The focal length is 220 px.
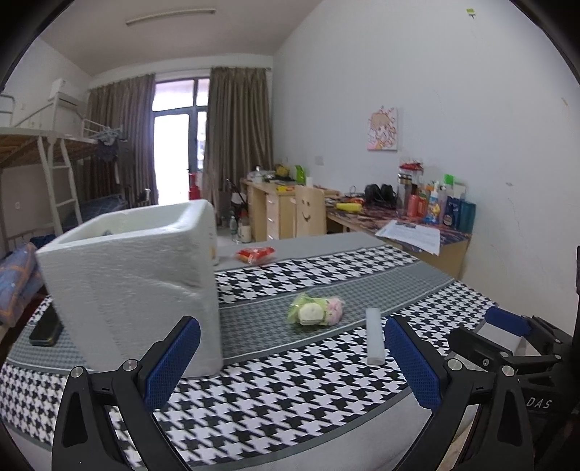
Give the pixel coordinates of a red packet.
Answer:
[255, 253]

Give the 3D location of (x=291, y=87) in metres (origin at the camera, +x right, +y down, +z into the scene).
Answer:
(-0.004, -2.240, 2.436)

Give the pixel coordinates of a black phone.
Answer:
(45,328)

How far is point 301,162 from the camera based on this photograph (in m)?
2.526

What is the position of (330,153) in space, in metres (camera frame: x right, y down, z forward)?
(0.356, -0.922, 1.924)

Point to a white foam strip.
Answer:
[375, 335]

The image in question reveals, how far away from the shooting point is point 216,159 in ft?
10.470

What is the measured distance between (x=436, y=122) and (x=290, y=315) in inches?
49.55

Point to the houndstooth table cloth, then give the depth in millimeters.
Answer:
[290,391], 195 millimeters

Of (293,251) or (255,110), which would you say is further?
(255,110)

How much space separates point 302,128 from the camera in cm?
236.0

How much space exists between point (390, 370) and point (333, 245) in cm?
41.1

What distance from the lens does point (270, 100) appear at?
3.181m

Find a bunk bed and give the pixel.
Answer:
(47,155)

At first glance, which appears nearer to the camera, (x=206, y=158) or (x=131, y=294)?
(x=131, y=294)

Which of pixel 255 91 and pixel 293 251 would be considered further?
pixel 255 91

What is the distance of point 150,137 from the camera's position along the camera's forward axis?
2.692 meters

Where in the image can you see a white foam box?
(145, 275)

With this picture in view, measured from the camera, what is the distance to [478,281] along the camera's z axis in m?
0.805

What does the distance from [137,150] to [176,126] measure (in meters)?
0.770

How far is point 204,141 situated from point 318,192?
3.001 metres

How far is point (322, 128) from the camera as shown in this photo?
1.975 metres

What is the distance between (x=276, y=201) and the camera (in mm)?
1773
